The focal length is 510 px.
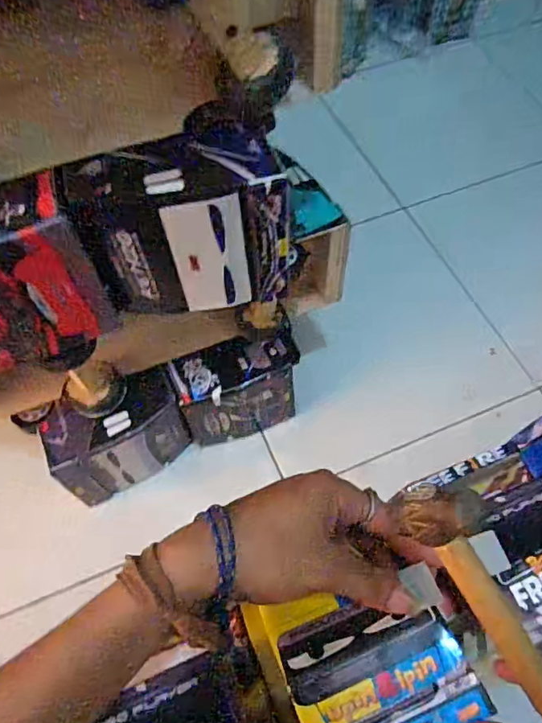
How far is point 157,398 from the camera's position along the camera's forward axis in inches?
23.58

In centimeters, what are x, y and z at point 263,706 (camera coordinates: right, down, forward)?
(-0.4, 19.4, 27.2)

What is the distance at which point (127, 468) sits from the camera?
2.030ft

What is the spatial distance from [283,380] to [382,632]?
1.219 ft

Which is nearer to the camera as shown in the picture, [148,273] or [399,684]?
[399,684]

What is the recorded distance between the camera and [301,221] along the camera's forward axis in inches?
21.09

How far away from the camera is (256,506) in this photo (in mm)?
276

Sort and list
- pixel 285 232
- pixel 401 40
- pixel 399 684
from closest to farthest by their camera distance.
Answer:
1. pixel 399 684
2. pixel 285 232
3. pixel 401 40

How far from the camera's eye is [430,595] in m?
0.295

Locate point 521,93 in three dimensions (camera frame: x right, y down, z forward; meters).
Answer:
(0.564, -0.600, 1.169)

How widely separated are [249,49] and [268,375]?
342 mm

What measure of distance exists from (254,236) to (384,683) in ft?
1.067

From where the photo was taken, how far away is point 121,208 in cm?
38.6

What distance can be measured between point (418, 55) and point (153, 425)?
3.429 feet

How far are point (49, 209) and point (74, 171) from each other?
0.106ft

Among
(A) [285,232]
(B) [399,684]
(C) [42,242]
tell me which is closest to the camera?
(B) [399,684]

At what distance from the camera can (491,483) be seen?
41.4 centimetres

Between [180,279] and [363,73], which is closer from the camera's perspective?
[180,279]

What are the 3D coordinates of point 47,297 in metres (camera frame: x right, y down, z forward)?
(-0.179, -0.050, 0.414)

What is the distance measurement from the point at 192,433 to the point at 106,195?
338 mm

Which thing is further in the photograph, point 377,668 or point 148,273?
point 148,273

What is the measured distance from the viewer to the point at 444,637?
0.925ft

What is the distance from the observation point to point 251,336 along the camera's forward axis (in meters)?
0.611
